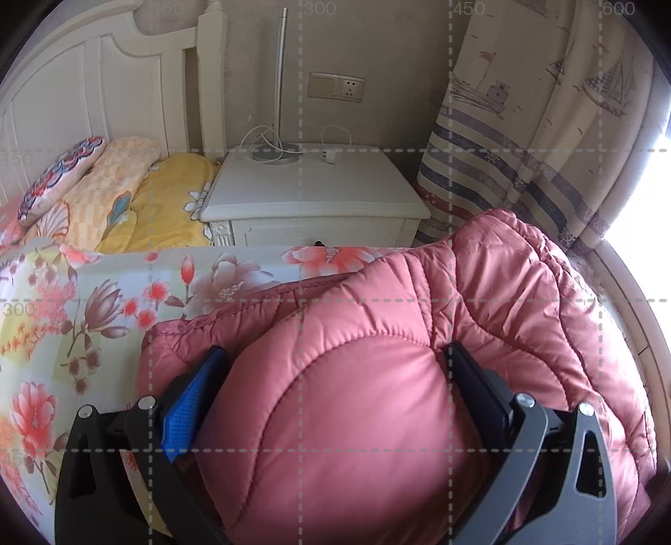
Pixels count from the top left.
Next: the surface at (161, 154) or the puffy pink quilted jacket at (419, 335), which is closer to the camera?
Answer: The puffy pink quilted jacket at (419, 335)
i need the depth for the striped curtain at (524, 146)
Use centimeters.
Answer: Roughly 40.3 centimetres
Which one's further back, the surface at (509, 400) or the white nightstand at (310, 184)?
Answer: The white nightstand at (310, 184)
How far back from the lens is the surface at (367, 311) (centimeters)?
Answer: Roughly 9.9 centimetres
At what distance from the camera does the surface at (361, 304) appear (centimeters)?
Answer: Roughly 10.0 centimetres
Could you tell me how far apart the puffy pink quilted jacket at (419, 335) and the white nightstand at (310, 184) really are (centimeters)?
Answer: Roughly 60.1 centimetres
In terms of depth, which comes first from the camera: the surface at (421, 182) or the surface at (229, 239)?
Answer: The surface at (229, 239)
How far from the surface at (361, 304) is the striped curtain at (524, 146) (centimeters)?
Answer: Roughly 60.1 centimetres
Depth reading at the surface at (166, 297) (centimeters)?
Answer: Roughly 19.0 centimetres
